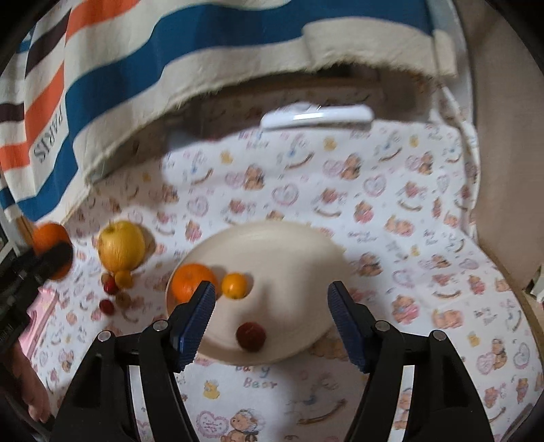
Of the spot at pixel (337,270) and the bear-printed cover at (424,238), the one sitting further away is the bear-printed cover at (424,238).
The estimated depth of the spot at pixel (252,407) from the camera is 0.120 metres.
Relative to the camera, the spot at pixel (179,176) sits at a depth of 0.268 metres.
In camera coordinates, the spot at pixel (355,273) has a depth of 0.219 metres.
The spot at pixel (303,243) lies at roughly 0.254 metres from the camera.
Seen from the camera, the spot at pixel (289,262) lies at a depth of 0.244 metres.
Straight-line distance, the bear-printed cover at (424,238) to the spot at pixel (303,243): 0.195 metres.
